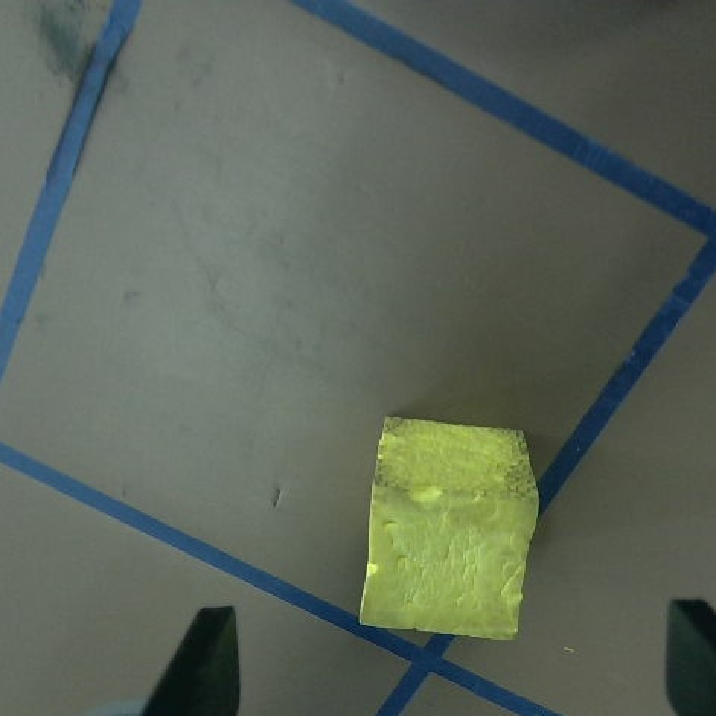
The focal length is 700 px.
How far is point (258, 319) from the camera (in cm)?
29.5
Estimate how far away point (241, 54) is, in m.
0.26
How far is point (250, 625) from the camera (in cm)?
34.4
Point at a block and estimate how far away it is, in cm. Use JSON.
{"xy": [454, 491], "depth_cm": 24.8}
